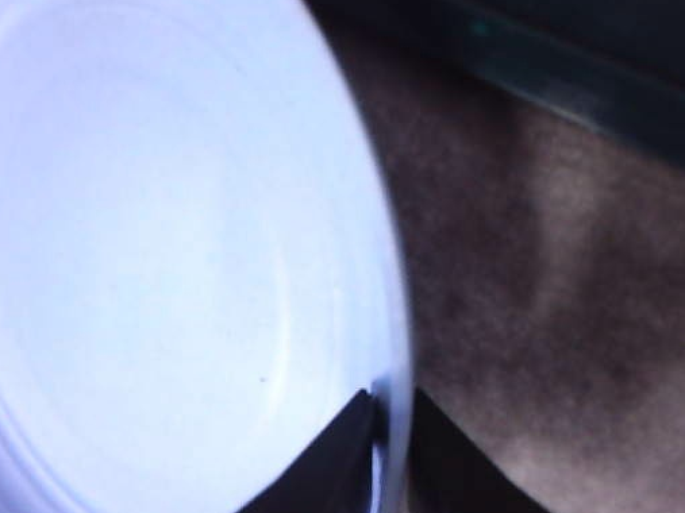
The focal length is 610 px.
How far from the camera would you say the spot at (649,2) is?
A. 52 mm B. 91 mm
B
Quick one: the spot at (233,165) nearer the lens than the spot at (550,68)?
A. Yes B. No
B
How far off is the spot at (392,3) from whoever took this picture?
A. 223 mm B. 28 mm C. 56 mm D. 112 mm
D
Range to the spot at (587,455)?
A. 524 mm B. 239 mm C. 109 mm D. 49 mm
C
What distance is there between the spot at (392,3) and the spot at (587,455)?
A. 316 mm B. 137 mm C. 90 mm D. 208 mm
C
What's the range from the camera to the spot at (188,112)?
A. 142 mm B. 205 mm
A
